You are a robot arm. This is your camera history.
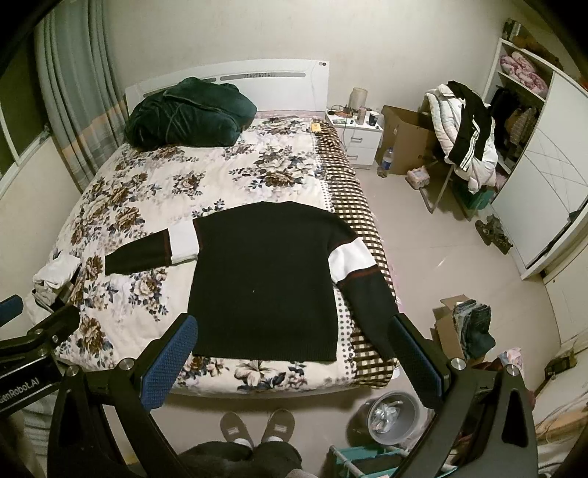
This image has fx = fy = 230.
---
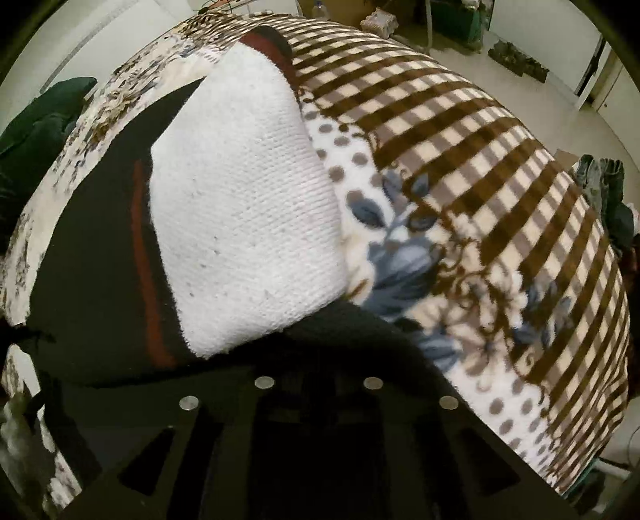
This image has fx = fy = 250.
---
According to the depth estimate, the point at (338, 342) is 109 mm from the camera.
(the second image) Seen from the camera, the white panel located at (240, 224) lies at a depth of 115 mm.
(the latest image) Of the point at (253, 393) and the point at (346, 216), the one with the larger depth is the point at (346, 216).
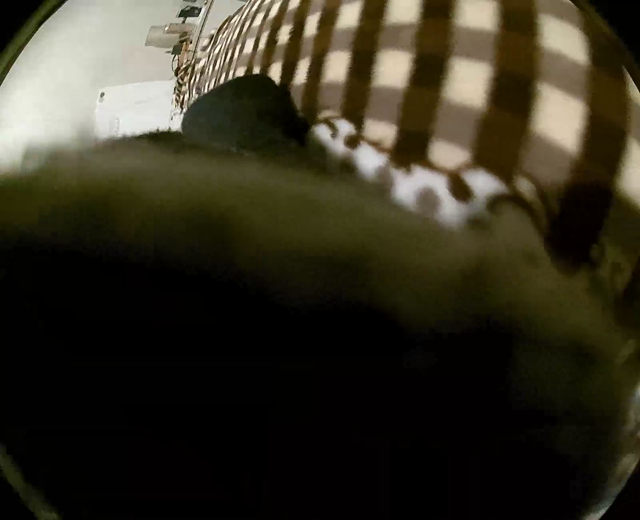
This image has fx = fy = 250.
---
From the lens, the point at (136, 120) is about 845 mm away.
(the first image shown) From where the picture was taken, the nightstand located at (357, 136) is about 1692 mm away.
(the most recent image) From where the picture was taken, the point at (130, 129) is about 850 mm away.
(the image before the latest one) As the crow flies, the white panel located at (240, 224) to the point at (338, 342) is 73 mm.
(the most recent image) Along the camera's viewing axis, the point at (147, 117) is 866 mm out.
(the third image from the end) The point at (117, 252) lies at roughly 770 mm from the camera.
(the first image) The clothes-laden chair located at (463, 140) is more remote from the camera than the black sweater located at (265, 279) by 434 mm.
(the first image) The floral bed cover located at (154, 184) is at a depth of 1030 mm.
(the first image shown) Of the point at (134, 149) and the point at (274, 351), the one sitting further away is the point at (134, 149).
